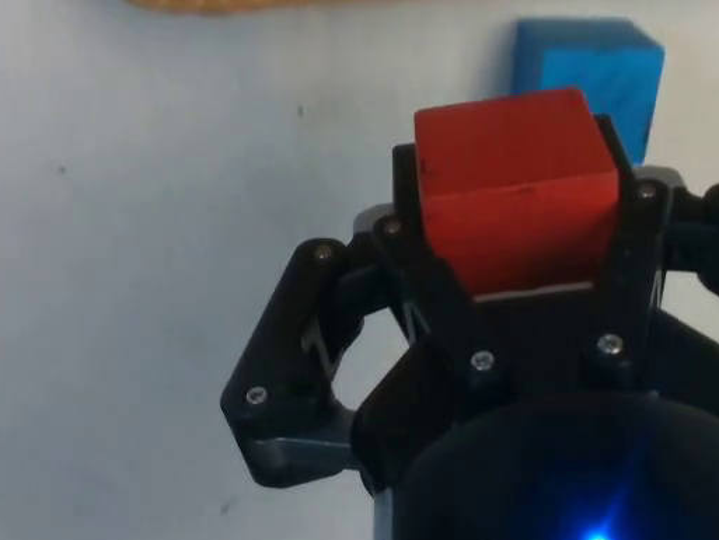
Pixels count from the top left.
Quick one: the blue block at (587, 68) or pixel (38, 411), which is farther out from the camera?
Probably pixel (38, 411).

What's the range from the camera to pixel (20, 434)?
Somewhere near 472 millimeters.

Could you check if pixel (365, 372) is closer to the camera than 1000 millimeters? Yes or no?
yes

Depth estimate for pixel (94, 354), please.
Maybe 449 millimeters.

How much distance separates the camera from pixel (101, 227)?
About 413 millimeters from the camera.

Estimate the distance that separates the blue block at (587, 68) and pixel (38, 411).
The distance is about 331 millimeters.

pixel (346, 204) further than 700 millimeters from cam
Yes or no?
no

